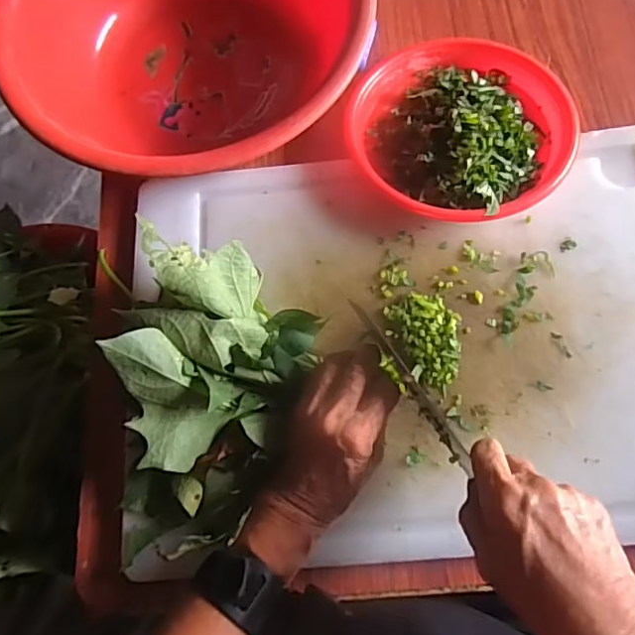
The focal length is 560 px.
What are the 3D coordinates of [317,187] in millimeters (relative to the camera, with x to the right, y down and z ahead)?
(0, -122, 500)

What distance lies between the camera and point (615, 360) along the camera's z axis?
1.461 ft

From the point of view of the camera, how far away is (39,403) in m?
0.516

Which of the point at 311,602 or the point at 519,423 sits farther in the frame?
the point at 519,423

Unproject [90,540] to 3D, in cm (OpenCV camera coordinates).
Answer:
(-17.2, 16.5, 45.4)

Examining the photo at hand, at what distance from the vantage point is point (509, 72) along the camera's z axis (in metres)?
0.505

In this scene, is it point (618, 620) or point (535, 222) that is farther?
point (535, 222)

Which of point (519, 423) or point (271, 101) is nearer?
point (519, 423)

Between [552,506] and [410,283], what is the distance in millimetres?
206

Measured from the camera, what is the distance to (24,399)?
51.4 cm

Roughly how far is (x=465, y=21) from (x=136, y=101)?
1.135ft

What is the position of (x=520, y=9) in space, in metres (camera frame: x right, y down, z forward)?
(0.208, -0.316, 0.531)

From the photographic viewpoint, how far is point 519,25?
529mm

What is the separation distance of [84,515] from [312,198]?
0.314 m

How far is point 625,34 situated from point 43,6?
1.816 feet

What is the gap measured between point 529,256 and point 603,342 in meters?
0.088

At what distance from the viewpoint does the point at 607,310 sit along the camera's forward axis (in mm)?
452

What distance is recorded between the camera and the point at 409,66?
520mm

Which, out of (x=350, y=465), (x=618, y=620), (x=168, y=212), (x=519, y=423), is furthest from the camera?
(x=168, y=212)

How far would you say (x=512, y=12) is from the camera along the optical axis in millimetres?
531

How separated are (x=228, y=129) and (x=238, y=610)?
40.3 centimetres

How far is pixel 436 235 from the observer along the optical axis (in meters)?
0.478

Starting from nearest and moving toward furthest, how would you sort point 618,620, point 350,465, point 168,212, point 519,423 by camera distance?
point 618,620
point 350,465
point 519,423
point 168,212
